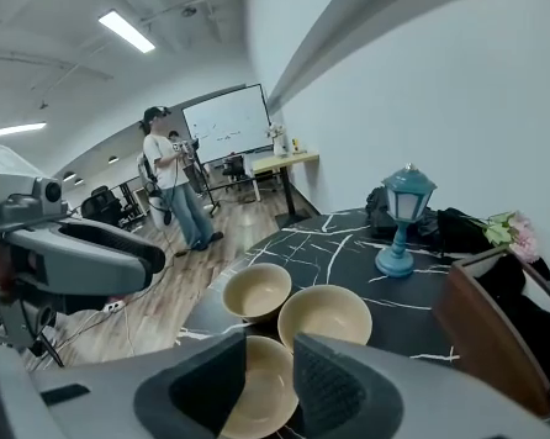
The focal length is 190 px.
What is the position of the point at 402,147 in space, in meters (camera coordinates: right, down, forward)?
(0.502, -0.295, 0.645)

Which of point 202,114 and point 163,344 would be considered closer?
point 163,344

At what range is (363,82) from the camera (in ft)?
2.429

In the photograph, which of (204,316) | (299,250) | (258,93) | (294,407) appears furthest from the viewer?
(258,93)

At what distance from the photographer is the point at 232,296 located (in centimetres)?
29.7

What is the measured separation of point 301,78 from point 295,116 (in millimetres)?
509

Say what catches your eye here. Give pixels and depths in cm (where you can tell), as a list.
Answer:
- teal lantern (402, 221): 26.4 cm
- brown wooden box (492, 337)
- whiteboard (226, 121): 248.1 cm

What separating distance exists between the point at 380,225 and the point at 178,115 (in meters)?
4.207

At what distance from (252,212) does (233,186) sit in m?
1.636

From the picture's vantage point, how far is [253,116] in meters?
2.479

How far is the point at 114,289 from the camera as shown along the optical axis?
8.9 centimetres

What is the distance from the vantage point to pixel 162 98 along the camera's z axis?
287.5 centimetres

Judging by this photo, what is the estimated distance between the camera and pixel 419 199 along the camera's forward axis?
0.227 metres

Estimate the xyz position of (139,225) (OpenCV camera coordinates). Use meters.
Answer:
(-2.757, 0.057, 3.306)

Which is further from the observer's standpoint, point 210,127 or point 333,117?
point 210,127

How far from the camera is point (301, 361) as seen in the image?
0.279ft

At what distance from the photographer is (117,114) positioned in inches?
108.97

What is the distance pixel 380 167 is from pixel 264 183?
9.962ft
